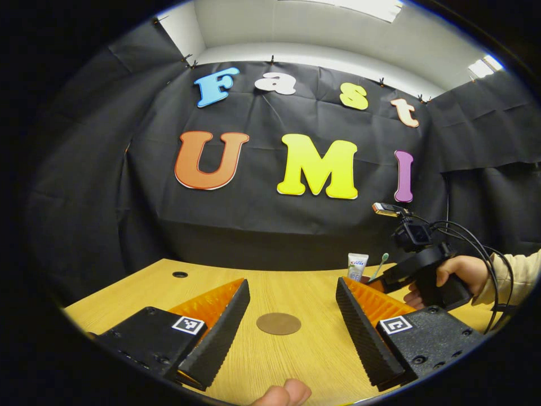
1. Taking the coaster at pixel (278, 323) as the reference, how far behind it is the toothpaste at pixel (357, 267) in depth?
(1) 5.1 cm
(2) 23.7 cm
(3) 14.2 cm
(4) 8.5 cm
1
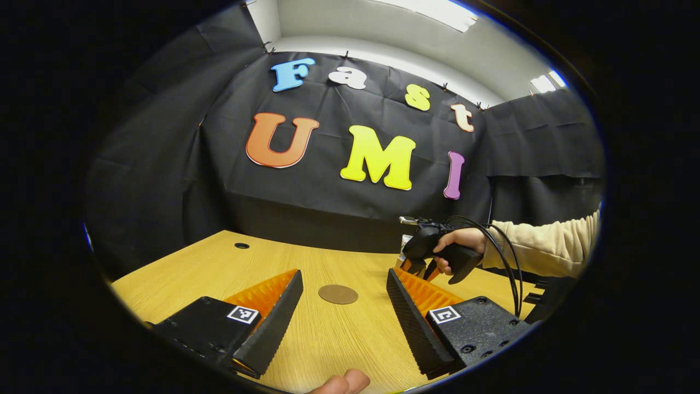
2. Taking point (385, 321) as the reference, how far behind it is point (251, 85) in depth?
(1) 130.8 cm
(2) 268.2 cm
(3) 31.1 cm
(4) 63.8 cm
3
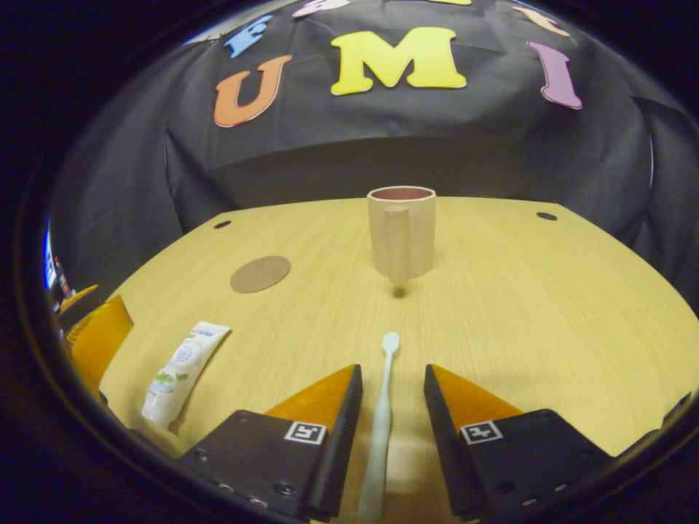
3. Taking point (533, 356) as the reference, how far behind it is point (416, 129) in depth?
(1) 11.4 cm
(2) 59.2 cm
(3) 19.7 cm
(4) 34.2 cm
4
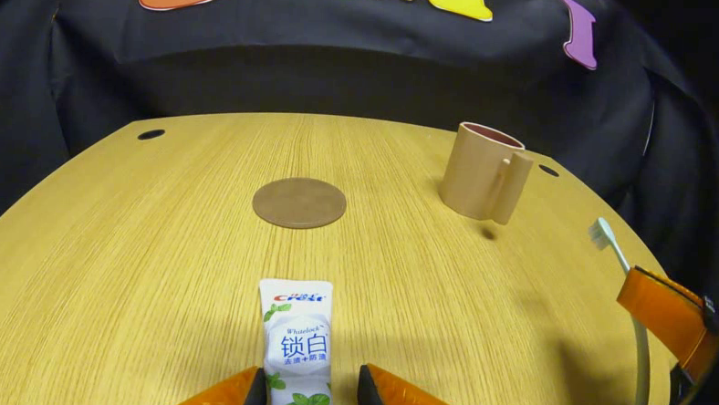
4. Taking point (339, 390) as the reference, how far behind it is point (476, 64) in depth?
(1) 23.5 cm
(2) 70.0 cm
(3) 40.6 cm
3
